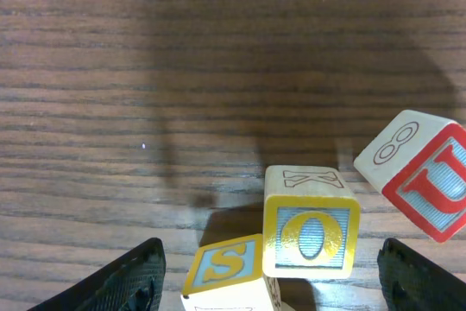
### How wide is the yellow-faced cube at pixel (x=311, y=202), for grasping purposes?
30 millimetres

